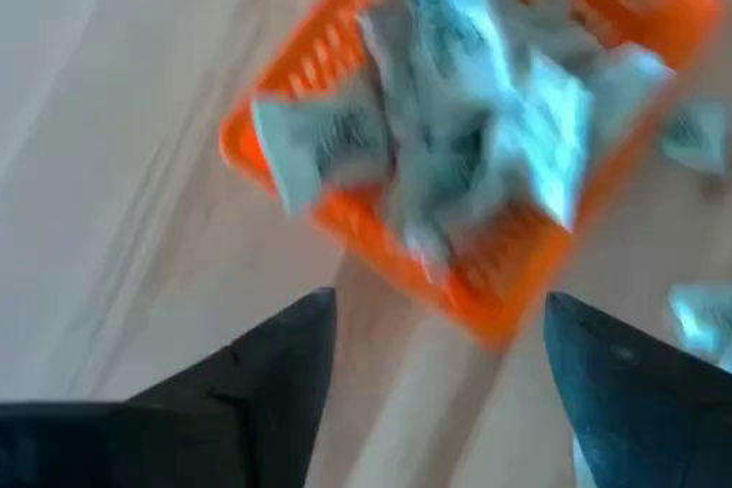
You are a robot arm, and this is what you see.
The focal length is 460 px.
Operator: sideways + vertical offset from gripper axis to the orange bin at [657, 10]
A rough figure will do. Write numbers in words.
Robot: right nine centimetres, then up eight centimetres
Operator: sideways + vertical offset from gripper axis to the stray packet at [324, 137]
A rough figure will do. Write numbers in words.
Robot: left four centimetres, then up three centimetres
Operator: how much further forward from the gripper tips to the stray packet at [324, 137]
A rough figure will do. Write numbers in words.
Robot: five centimetres
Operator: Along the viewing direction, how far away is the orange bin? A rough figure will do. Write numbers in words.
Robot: eighteen centimetres
